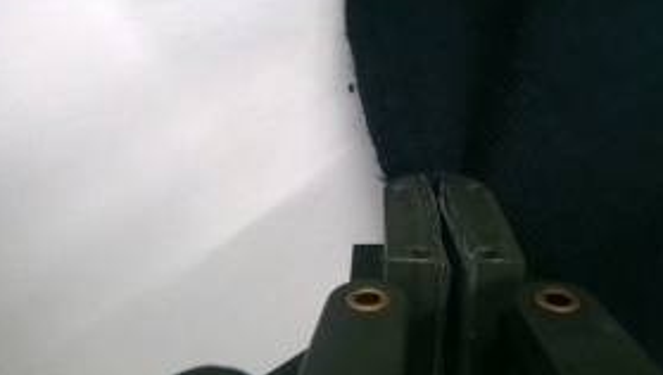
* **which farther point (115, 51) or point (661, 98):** point (115, 51)
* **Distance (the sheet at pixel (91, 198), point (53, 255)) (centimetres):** 1.7
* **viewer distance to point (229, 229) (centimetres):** 13.8
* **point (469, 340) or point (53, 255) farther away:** point (53, 255)
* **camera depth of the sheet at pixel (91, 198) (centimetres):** 14.3
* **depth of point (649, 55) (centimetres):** 13.3
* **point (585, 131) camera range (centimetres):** 12.4
